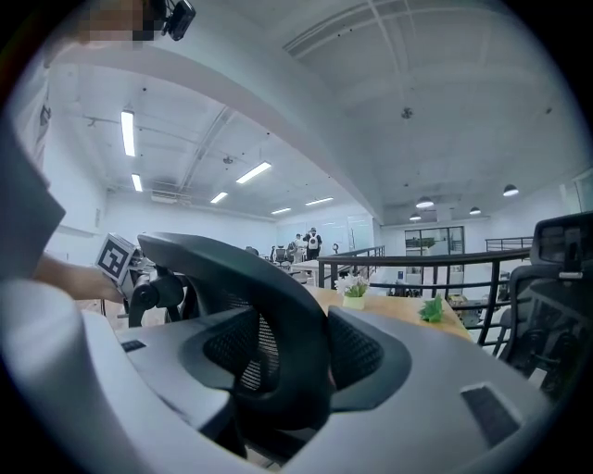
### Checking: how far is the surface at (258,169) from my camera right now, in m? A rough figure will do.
2.6 m

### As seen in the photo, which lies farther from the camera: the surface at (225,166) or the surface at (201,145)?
the surface at (225,166)

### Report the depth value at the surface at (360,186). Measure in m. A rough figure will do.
2.7 m

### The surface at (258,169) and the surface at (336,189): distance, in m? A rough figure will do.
3.7 m

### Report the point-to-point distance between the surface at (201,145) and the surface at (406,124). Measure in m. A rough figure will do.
4.1 m

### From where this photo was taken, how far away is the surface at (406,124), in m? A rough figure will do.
1.8 m

